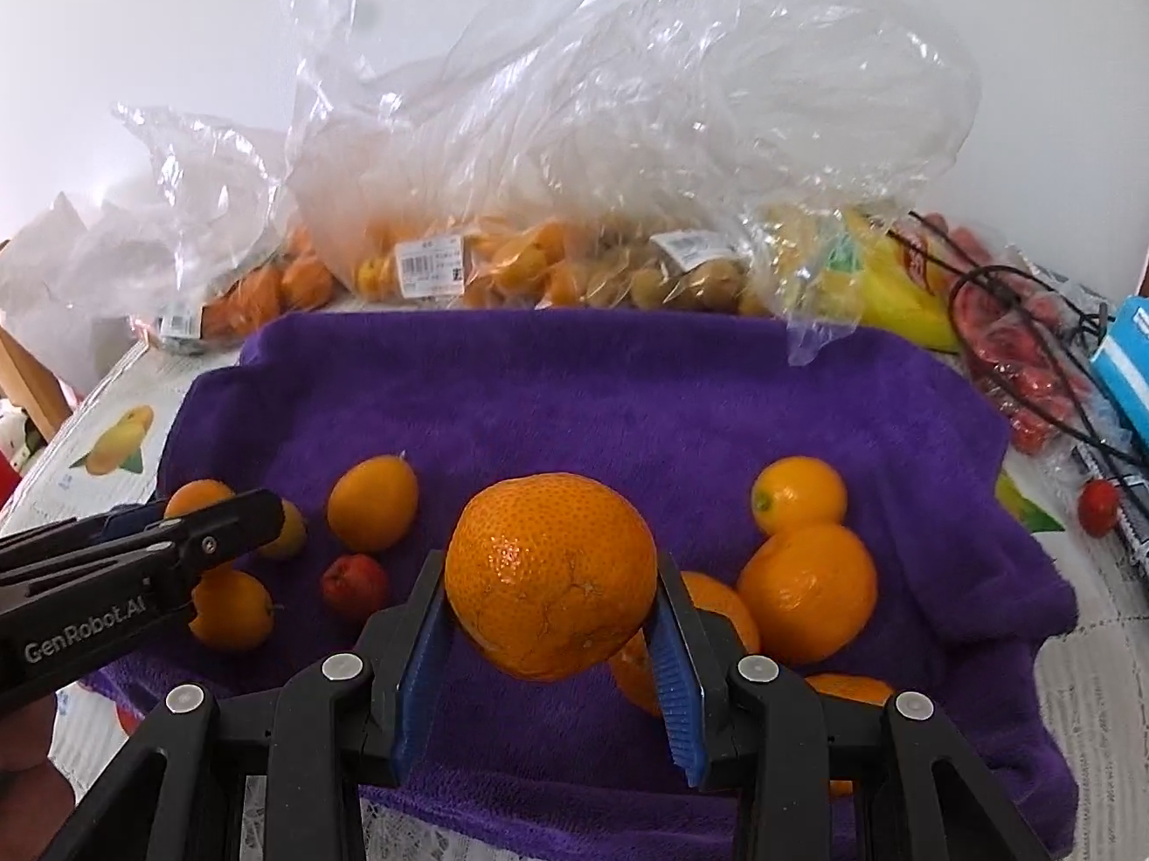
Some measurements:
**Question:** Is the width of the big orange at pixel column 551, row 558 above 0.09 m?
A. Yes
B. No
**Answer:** B

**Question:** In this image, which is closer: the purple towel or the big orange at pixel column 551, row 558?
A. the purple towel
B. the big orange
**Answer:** B

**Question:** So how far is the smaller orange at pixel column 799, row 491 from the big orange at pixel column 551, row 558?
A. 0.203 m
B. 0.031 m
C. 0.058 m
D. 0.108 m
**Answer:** D

